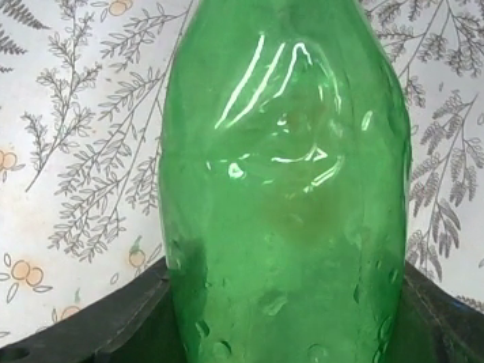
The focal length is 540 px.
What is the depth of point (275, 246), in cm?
9.8
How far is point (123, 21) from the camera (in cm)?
29.5
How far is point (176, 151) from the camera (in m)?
0.101
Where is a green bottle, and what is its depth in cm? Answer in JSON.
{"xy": [284, 169], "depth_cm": 9.6}
